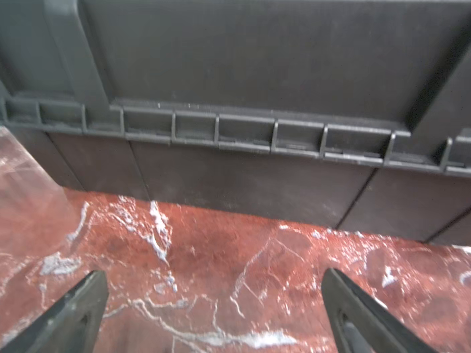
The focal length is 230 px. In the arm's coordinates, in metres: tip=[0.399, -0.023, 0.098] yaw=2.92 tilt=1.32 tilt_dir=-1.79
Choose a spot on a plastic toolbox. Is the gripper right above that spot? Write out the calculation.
Plastic toolbox: at (313, 86)
Where the gripper would land: (214, 332)
Gap right in the image: about 0.049 m
Gap up in the image: about 0.065 m
Image right, in the arm's axes = (cos(yaw), sin(yaw)) = (cos(2.92), sin(2.92)) = (-0.976, 0.220)
Image up, in the arm's axes = (-sin(yaw), cos(yaw)) = (-0.220, -0.976)
Move = gap right * image right + gap up * image up = 0.049 * (-0.976, 0.220) + 0.065 * (-0.220, -0.976) = (-0.062, -0.053) m
Target = tip + move = (0.399, -0.023) + (-0.062, -0.053) = (0.337, -0.076) m
Length of the move = sqrt((-0.062)^2 + (-0.053)^2) = 0.082 m
Lined up (within 0.02 m)? 0.082 >= 0.02, so no
